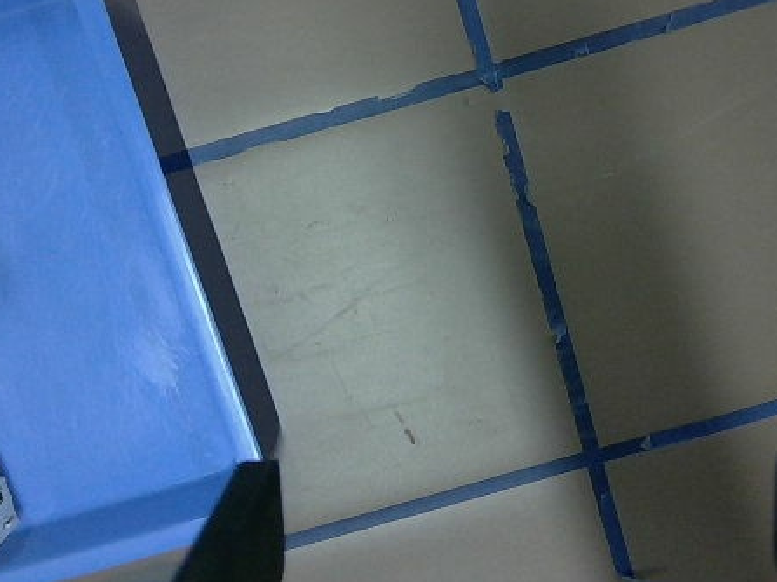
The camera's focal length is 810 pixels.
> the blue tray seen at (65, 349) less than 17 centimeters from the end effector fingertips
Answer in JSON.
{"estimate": false}
